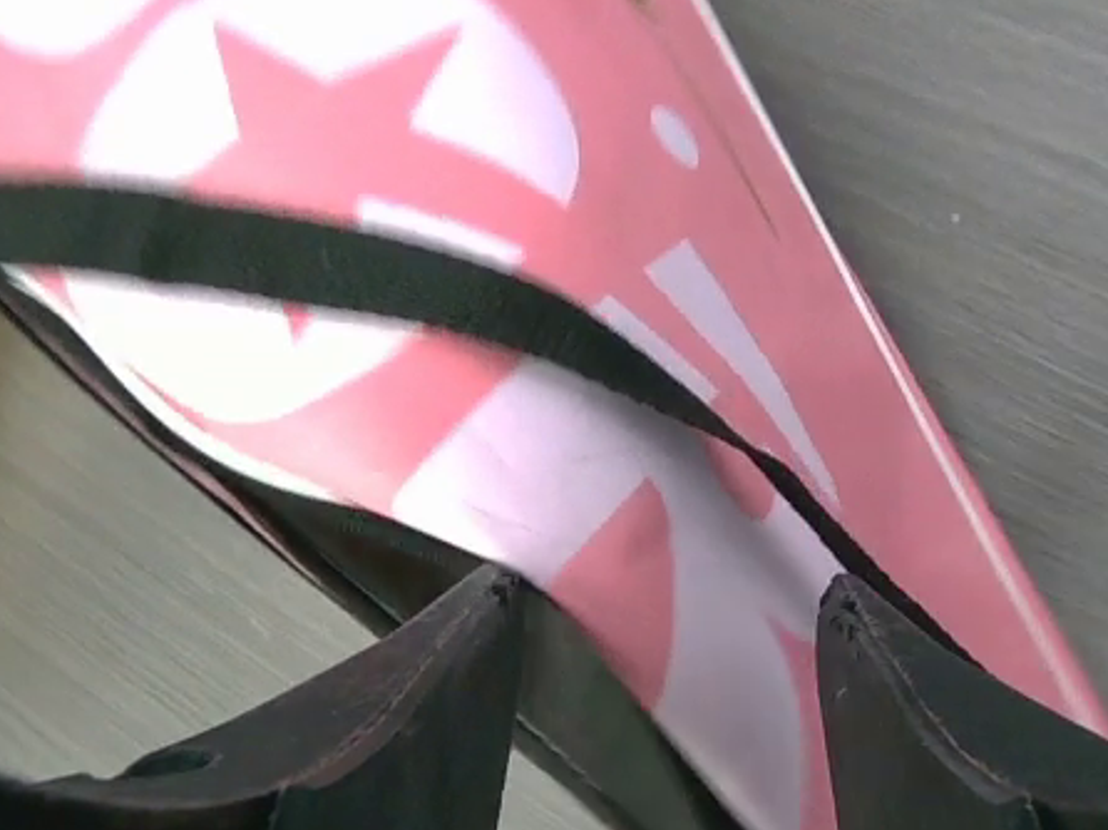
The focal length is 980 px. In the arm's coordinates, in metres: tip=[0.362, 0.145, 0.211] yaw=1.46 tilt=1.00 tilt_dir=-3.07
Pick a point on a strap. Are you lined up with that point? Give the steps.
Strap: pixel (137, 234)
Spot straight below the gripper: (829, 581)
Error right in the image ≈ -0.100 m
Error up in the image ≈ 0.063 m
Image right, in the arm's axes = (cos(yaw), sin(yaw)) = (cos(1.46), sin(1.46)) = (0.111, 0.994)
Image up, in the arm's axes = (-sin(yaw), cos(yaw)) = (-0.994, 0.111)
Move = error right × image right + error up × image up = -0.100 × (0.111, 0.994) + 0.063 × (-0.994, 0.111) = (-0.074, -0.092) m
Target = tip + move = (0.362, 0.145) + (-0.074, -0.092) = (0.288, 0.053) m
Distance to move = √((-0.074)² + (-0.092)²) = 0.118 m
Lined up (within 0.02 m)? 0.118 ≥ 0.02, so no
